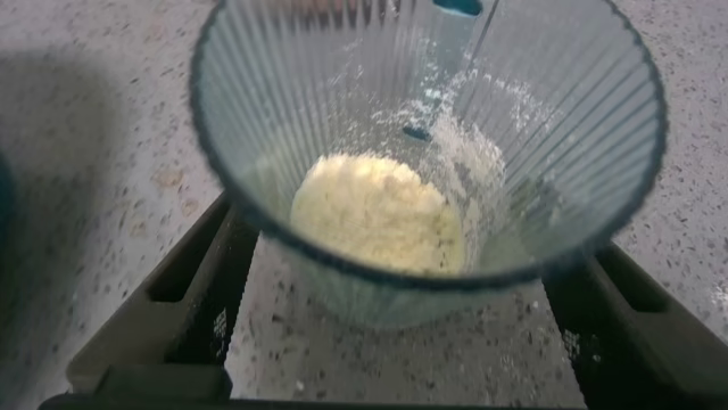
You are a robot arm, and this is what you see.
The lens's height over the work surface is 155mm.
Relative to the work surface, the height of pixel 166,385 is 85mm.
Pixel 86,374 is 84mm above the work surface.
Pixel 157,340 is 81mm above the work surface.
